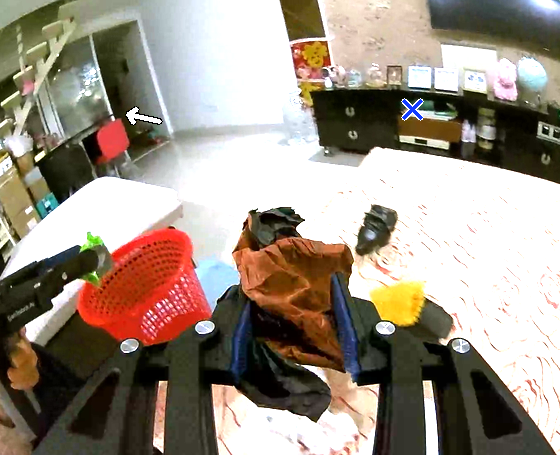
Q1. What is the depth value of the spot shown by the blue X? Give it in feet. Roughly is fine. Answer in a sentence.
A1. Relative to the camera, the spot shown by the blue X sits at a depth of 4 ft.

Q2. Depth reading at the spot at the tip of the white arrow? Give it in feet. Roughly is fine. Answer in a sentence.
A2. The spot at the tip of the white arrow appears at a camera distance of 13 ft.

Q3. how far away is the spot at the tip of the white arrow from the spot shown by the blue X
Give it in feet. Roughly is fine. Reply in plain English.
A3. Straight-line distance, the spot shown by the blue X to the spot at the tip of the white arrow: 16 ft.

